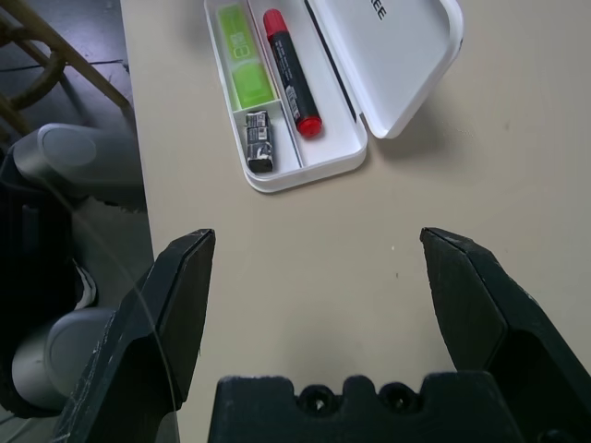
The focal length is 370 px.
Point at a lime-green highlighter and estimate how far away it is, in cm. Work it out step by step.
Position in the image: (249, 74)
Edge pixels: (228, 59), (257, 50)
Size in pixels = √((257 - 228)² + (59 - 50)²) = 30 px
True size ≈ 2.4 cm
Distance from the camera = focal length × true size / size in pixels = 370 × 2.4 / 30 = 29.6 cm
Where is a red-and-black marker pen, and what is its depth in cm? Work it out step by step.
Position in the image: (305, 111)
Edge pixels: (280, 77), (301, 69)
Size in pixels = √((301 - 280)² + (77 - 69)²) = 22 px
True size ≈ 1.6 cm
Distance from the camera = focal length × true size / size in pixels = 370 × 1.6 / 22 = 26.9 cm
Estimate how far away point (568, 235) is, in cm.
21.8
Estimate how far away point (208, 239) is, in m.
0.112
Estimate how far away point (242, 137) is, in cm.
26.3
